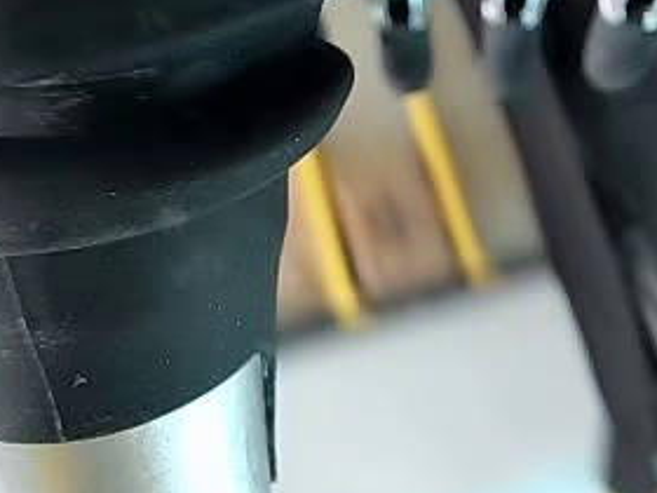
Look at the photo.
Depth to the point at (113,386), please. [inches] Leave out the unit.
2.8
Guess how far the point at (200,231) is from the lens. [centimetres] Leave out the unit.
6.6
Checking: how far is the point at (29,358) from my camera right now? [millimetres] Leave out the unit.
68
